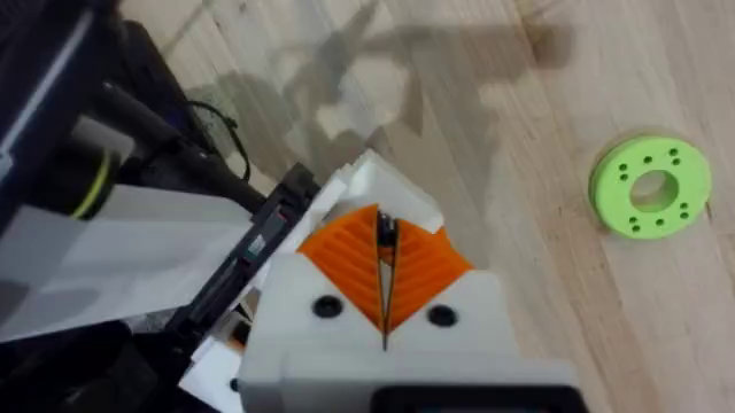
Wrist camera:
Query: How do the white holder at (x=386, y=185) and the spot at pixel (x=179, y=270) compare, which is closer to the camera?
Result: The spot at pixel (x=179, y=270), I think.
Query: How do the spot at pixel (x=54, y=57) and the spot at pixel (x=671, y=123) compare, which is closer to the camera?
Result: The spot at pixel (x=54, y=57), I think.
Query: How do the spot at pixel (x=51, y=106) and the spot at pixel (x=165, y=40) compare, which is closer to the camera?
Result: The spot at pixel (x=51, y=106), I think.
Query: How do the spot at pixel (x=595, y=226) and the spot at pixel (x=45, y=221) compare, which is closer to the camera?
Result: The spot at pixel (x=45, y=221), I think.
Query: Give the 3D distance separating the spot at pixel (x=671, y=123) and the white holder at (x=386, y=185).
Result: Somewhere around 28.1cm.
